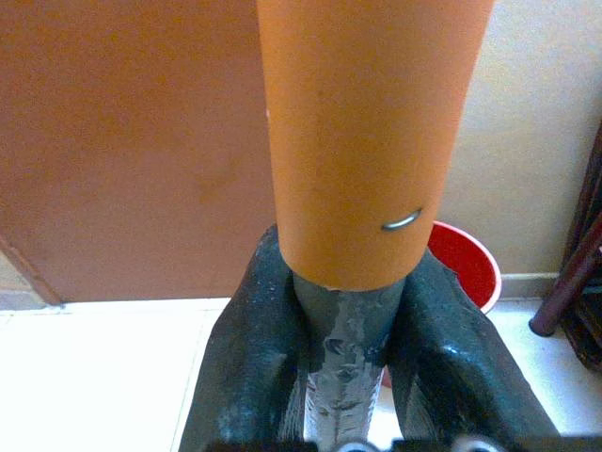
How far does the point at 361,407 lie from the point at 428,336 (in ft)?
0.13

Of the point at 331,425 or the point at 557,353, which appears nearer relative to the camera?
the point at 331,425

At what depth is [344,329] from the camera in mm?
67

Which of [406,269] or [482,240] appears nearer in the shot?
[406,269]

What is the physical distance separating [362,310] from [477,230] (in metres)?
0.82

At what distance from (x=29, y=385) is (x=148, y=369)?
0.28 m

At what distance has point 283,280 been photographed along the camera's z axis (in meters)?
0.07

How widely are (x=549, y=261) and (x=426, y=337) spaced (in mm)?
962

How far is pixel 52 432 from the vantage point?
2.580 feet

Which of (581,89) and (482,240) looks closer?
(581,89)

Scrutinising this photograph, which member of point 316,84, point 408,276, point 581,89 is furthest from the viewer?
point 581,89

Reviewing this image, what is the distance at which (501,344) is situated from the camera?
62mm

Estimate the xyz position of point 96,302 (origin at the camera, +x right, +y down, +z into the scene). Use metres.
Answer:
(-0.563, 0.207, 1.016)

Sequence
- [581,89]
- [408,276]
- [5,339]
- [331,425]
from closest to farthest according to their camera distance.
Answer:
[408,276] → [331,425] → [581,89] → [5,339]

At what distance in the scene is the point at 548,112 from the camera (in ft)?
2.07

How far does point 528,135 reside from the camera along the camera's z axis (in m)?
0.66

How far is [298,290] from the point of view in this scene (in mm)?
67

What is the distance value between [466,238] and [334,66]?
2.471 ft

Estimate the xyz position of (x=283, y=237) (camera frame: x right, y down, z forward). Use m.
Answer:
(-0.004, 0.002, 0.062)

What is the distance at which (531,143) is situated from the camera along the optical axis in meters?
0.67

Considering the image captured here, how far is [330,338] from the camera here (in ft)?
0.23

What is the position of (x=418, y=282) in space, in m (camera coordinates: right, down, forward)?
(0.020, 0.010, 0.069)

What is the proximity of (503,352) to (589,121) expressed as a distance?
75.2 centimetres
